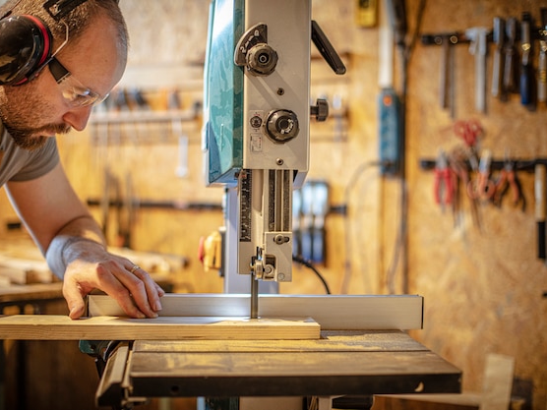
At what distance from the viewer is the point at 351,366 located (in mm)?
1080

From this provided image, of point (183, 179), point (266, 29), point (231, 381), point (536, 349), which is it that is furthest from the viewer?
point (183, 179)

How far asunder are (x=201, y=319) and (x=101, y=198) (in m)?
3.08

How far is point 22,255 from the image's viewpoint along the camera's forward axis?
10.8 feet

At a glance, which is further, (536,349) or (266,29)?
(536,349)

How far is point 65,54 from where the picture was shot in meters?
1.43

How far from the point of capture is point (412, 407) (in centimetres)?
240

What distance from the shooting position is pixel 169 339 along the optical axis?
128 cm

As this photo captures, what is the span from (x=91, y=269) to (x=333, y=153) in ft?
8.16

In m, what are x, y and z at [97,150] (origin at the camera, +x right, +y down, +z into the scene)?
(-1.30, -0.40, 4.33)

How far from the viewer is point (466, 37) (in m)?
3.43

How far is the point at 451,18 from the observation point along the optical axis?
3.49m

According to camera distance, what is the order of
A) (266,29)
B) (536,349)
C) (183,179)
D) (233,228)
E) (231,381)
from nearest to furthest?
(231,381), (266,29), (233,228), (536,349), (183,179)

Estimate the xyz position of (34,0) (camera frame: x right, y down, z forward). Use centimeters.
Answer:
(-58, -49, 141)

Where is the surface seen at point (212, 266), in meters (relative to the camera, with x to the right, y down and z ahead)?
(-0.19, 0.19, 1.81)

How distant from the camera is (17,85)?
1.39 meters

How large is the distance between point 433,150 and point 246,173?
2.45 meters

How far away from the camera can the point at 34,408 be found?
10.3 feet

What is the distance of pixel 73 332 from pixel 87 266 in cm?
22

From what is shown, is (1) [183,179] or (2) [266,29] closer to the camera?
(2) [266,29]

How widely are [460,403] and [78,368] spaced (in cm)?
203

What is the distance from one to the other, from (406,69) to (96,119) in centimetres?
221

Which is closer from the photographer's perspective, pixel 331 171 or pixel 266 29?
pixel 266 29
